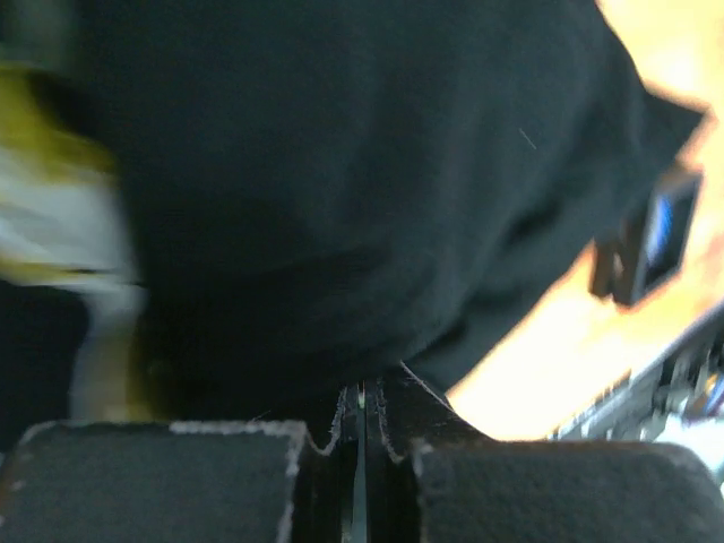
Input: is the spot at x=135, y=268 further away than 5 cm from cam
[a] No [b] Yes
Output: b
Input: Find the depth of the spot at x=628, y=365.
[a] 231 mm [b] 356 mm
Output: b
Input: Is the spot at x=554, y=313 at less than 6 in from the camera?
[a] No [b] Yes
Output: a
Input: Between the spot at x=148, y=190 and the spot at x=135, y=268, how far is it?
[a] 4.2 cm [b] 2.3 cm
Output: b
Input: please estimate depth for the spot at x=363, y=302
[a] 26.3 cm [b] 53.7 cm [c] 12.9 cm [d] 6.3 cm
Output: c
